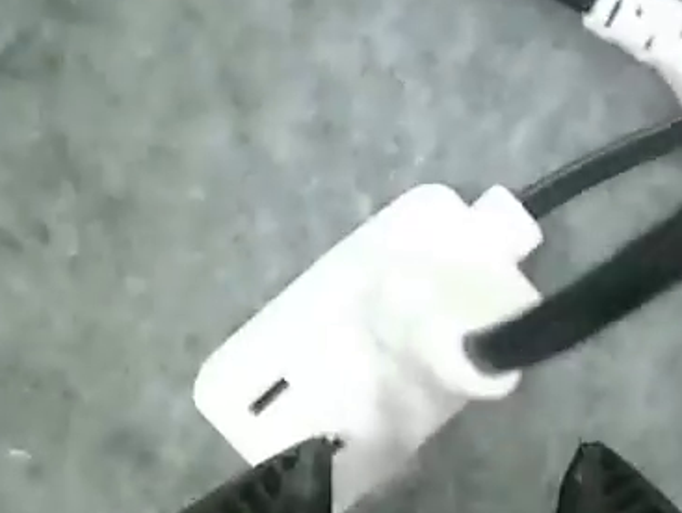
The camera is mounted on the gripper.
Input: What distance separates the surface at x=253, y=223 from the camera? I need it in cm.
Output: approximately 13.6 cm
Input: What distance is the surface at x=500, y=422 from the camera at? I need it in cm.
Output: approximately 14.2 cm
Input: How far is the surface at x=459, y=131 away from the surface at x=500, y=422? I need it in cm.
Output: approximately 5.0 cm
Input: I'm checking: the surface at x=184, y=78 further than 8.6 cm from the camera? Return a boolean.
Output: true
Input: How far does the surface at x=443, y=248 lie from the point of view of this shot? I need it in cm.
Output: approximately 12.9 cm
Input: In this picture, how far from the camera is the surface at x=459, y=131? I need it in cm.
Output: approximately 13.5 cm
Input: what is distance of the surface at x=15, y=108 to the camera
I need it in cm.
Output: approximately 13.2 cm
